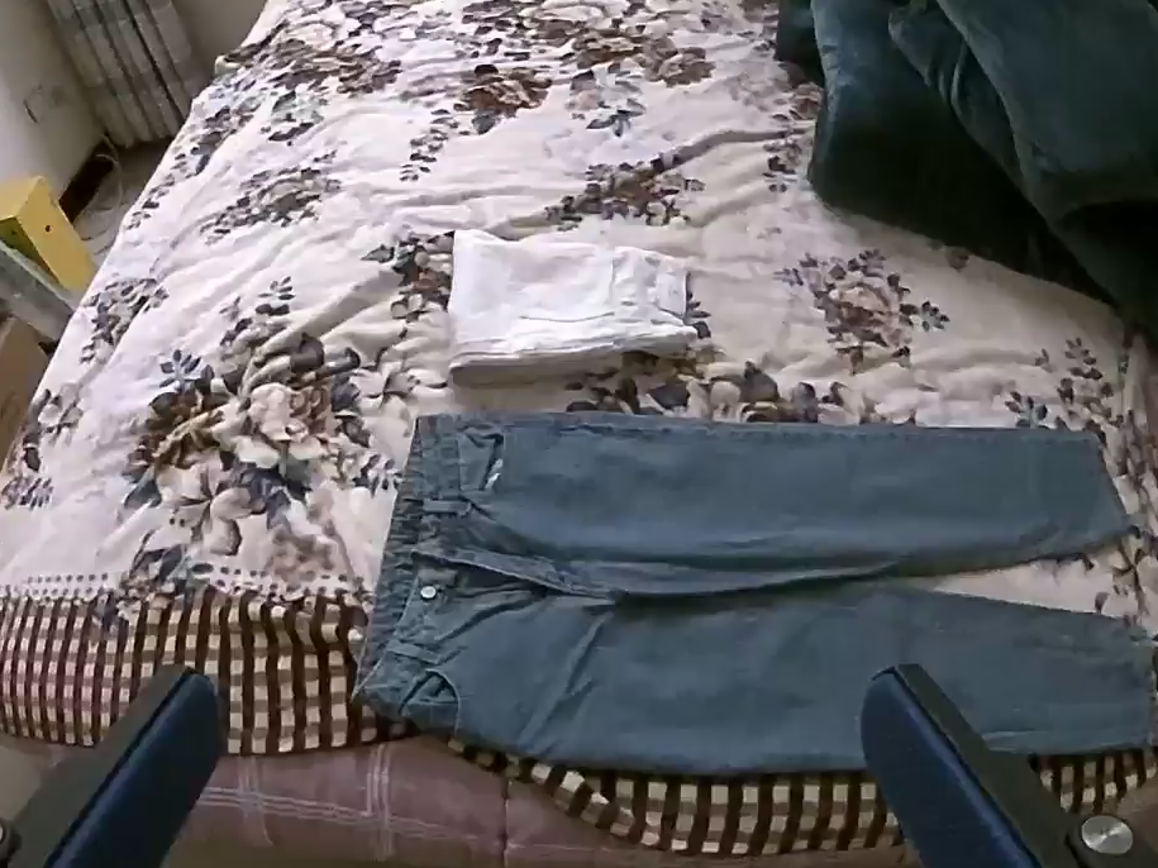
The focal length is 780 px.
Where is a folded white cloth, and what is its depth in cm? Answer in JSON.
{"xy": [567, 311], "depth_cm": 93.1}
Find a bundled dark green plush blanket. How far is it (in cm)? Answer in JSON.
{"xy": [1042, 115], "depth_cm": 81.7}
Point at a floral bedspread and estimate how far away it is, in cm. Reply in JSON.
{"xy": [409, 153], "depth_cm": 122.2}
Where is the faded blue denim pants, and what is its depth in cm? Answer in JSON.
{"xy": [725, 583], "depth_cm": 74.2}
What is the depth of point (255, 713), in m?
0.708
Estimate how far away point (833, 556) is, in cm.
74.8
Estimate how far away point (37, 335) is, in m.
1.618
